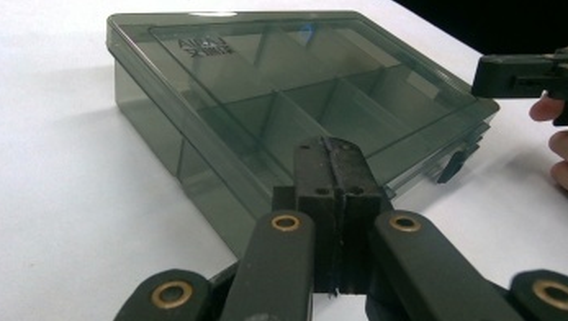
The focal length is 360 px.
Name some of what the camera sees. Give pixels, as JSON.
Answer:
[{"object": "smoky plastic box", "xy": [284, 90]}]

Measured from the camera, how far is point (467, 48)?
0.48 metres

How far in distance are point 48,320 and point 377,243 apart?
0.10 meters

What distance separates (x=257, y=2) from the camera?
0.37 metres

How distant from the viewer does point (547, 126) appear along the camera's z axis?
35.7 cm

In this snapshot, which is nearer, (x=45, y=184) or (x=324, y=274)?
(x=324, y=274)

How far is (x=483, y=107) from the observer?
0.752 feet

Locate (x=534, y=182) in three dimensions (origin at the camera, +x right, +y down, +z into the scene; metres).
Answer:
(0.189, 0.017, 0.264)

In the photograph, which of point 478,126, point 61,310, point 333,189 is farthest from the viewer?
point 478,126

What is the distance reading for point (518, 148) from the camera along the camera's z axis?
0.30 m

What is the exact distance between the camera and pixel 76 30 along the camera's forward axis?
227 millimetres

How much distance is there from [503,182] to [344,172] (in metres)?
0.21

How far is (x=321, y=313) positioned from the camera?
0.14m

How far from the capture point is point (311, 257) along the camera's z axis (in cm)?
6.4

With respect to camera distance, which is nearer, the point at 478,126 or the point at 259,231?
the point at 259,231

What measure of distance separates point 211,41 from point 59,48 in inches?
3.57

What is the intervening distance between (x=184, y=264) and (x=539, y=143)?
33.5 cm

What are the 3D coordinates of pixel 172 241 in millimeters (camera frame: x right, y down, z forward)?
(-43, 32, 138)
